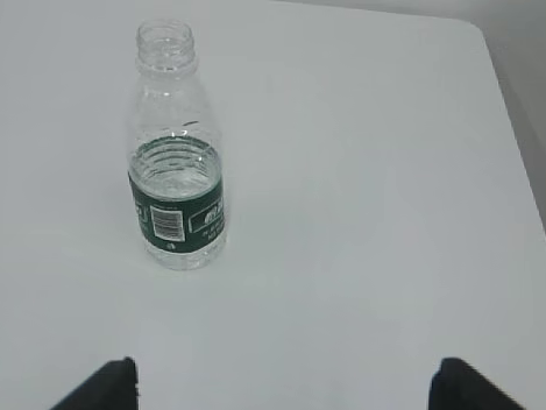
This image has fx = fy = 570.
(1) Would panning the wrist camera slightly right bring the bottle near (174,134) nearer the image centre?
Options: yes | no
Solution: no
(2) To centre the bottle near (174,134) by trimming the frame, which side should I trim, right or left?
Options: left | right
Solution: right
